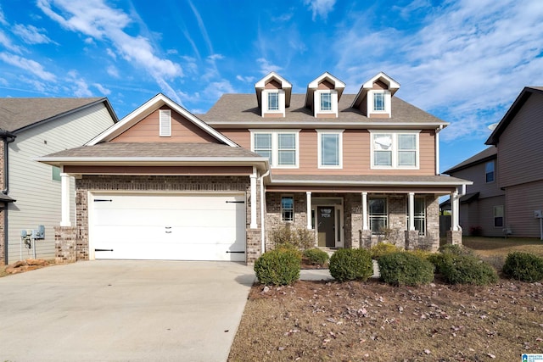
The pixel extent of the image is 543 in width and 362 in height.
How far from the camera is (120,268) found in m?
8.88

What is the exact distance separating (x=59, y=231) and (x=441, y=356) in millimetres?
10186

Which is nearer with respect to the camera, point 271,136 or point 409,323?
point 409,323

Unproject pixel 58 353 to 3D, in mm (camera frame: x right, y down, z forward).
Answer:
(-2537, 2066, 3871)

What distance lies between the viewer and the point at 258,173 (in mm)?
10352

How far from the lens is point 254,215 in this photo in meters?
9.61

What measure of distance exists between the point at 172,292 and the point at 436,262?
20.3 feet

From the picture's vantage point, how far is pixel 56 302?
5.91 m

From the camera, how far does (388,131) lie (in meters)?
15.0

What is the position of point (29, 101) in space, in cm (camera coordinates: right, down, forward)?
(-1219, -401, 1631)

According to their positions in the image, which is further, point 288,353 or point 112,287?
point 112,287

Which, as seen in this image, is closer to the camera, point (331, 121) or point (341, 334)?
point (341, 334)

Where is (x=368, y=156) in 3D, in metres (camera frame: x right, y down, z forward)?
(4.49, -1.14, 15.00)

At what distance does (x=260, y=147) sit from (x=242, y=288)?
906cm

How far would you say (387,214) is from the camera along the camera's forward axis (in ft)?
49.0

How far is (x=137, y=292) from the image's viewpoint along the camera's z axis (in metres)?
6.56

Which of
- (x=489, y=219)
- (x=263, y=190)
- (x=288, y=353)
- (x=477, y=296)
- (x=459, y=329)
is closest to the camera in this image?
(x=288, y=353)

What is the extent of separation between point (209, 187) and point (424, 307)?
6.62m

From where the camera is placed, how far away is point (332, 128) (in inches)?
591

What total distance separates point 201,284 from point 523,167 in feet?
60.0

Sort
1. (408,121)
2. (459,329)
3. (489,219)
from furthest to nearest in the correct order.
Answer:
(489,219) > (408,121) > (459,329)

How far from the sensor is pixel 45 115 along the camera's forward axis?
46.4 ft

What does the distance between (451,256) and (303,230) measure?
6.43m
